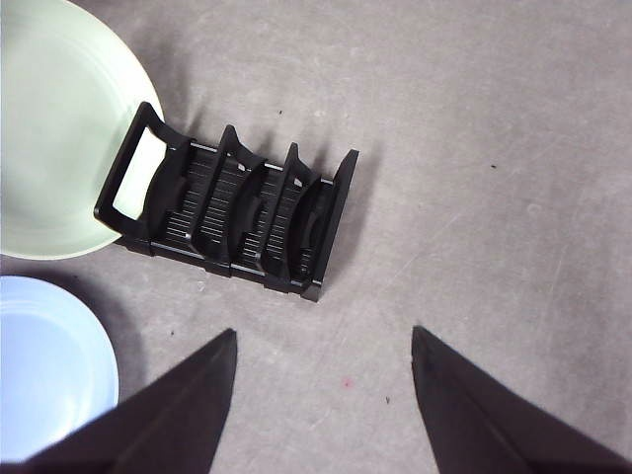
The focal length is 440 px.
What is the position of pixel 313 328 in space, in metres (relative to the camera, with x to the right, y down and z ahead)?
(-0.009, 0.083, 0.398)

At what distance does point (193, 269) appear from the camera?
1.336 ft

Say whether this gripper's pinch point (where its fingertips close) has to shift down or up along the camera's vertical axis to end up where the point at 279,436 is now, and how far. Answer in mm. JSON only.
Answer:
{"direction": "down", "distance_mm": 138}

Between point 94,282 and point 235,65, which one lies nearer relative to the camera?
point 94,282

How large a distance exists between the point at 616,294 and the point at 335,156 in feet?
0.979

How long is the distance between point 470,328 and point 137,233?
30.6 cm

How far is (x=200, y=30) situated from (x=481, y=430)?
502 millimetres

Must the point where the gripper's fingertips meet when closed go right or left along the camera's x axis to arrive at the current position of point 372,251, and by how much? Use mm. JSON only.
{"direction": "right", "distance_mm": 45}

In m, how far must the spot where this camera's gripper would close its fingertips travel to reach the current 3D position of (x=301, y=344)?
0.279

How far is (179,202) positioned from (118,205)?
0.050m

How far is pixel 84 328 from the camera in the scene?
37.1 cm

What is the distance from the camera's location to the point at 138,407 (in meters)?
0.081

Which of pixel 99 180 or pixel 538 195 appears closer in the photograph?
pixel 99 180

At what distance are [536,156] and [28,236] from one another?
1.526 ft

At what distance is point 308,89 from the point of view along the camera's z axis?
1.534 feet

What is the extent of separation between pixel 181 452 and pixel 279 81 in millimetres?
434

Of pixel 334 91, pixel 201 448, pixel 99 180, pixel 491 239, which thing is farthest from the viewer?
pixel 334 91

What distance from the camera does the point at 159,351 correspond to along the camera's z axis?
15.17 inches

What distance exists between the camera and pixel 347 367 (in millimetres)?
390

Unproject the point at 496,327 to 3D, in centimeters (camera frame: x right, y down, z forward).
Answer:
(15.7, 8.4, 40.7)

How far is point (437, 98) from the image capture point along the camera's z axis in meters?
0.473

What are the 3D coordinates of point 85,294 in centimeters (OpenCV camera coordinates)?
(-21.0, 5.2, 39.5)

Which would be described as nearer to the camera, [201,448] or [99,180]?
[201,448]

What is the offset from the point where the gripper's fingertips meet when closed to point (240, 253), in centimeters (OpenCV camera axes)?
(-7.5, -1.4, 27.3)

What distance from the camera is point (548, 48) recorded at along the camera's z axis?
49.9 centimetres

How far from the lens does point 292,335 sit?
1.298 feet

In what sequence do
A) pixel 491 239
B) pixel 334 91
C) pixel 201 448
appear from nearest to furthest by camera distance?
pixel 201 448
pixel 491 239
pixel 334 91
